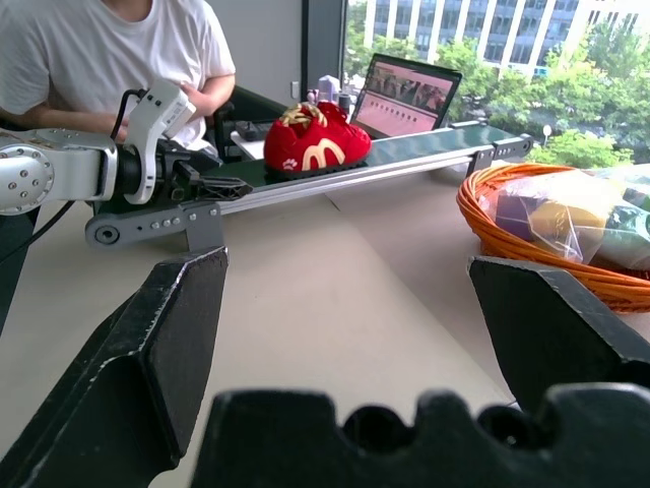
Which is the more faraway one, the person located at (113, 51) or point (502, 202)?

person located at (113, 51)

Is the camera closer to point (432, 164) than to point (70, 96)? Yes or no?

Yes

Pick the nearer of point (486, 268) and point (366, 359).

point (486, 268)

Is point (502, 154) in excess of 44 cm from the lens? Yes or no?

Yes

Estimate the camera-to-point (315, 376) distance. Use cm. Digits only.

33.4

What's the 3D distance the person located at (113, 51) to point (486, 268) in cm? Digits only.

99.9

